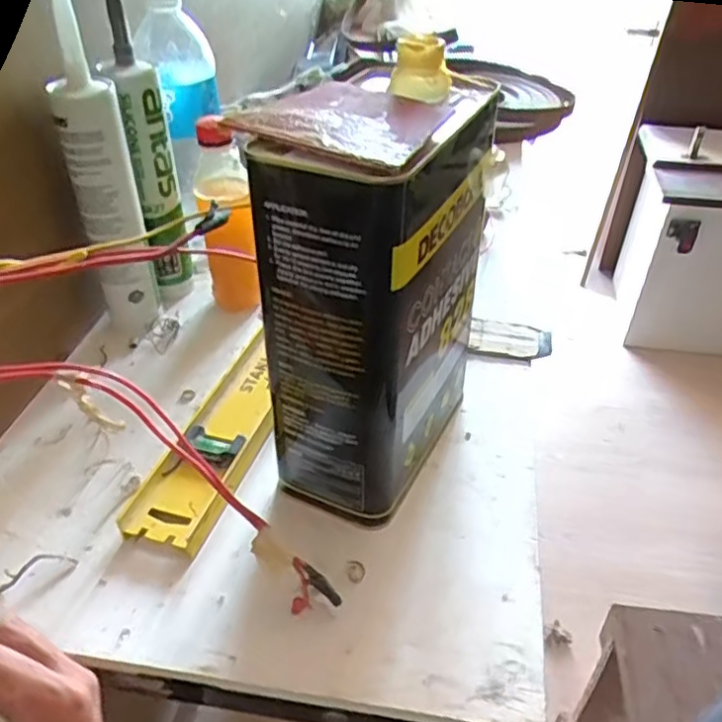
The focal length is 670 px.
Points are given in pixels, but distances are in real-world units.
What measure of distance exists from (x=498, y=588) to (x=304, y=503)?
13.8 centimetres

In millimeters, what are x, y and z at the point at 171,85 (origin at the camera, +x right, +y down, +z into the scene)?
(-177, -258, 628)

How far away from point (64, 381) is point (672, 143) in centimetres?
176.5

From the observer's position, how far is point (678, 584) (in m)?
1.301

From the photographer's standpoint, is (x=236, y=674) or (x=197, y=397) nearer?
(x=236, y=674)

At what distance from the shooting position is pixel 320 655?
0.378m

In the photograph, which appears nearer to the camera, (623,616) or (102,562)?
(102,562)

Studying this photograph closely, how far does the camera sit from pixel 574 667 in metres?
1.153

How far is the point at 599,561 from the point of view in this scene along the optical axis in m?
1.308

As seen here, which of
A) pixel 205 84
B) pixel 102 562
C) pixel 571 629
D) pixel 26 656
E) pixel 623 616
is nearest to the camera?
pixel 26 656

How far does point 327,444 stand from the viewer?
414mm

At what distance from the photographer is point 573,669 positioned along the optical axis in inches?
45.30

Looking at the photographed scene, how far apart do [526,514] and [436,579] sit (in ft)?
0.282

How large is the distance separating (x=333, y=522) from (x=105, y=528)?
15.3 centimetres

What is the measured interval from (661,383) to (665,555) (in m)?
0.586

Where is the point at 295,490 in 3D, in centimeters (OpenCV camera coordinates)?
(-4.5, 8.8, 45.6)

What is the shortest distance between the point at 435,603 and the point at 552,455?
1.211 m

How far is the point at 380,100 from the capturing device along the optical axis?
0.367 m

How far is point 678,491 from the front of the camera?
1.433 meters

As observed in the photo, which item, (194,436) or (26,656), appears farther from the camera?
(194,436)

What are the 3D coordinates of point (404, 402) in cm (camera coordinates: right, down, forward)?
(2.6, 2.4, 40.0)

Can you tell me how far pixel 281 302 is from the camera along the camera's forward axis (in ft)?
1.192

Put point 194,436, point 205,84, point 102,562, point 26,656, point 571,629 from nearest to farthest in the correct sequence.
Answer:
point 26,656 → point 102,562 → point 194,436 → point 205,84 → point 571,629
